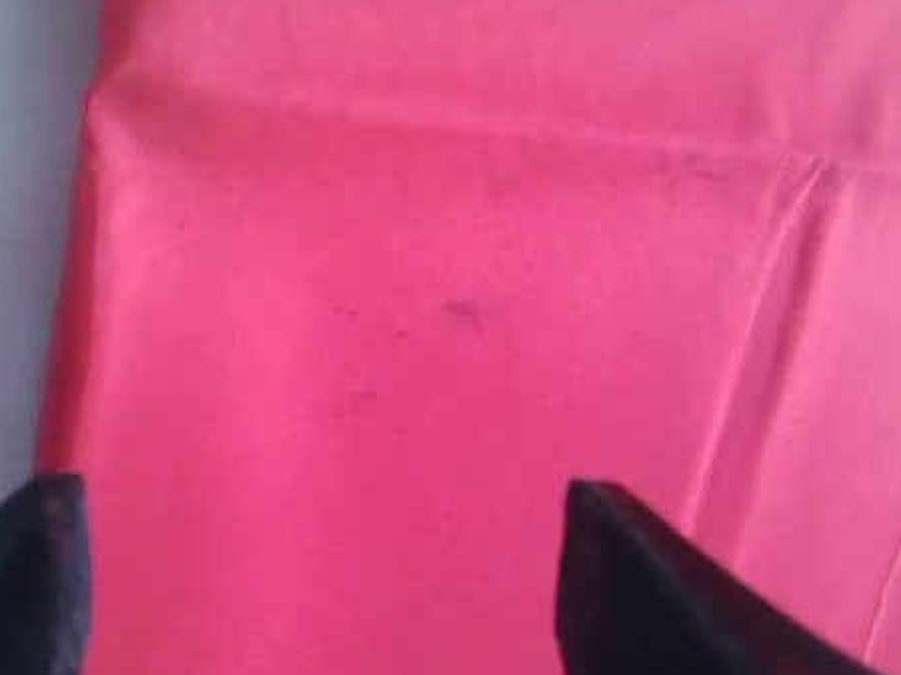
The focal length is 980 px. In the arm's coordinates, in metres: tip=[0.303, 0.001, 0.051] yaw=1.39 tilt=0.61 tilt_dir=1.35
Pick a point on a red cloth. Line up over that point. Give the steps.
Red cloth: pixel (513, 171)
Where the gripper would land: (122, 360)
Error right in the image ≈ 0.092 m
Error up in the image ≈ 0.019 m
Image right, in the arm's axes = (cos(yaw), sin(yaw)) = (cos(1.39), sin(1.39)) = (0.180, 0.984)
Image up, in the arm's axes = (-sin(yaw), cos(yaw)) = (-0.984, 0.180)
Move = error right × image right + error up × image up = 0.092 × (0.180, 0.984) + 0.019 × (-0.984, 0.180) = (-0.002, 0.094) m
New position = tip + move = (0.303, 0.001) + (-0.002, 0.094) = (0.301, 0.095) m
Length of the move = √((-0.002)² + 0.094²) = 0.094 m
Lined up to begin with (within 0.02 m)? 0.094 ≥ 0.02, so no
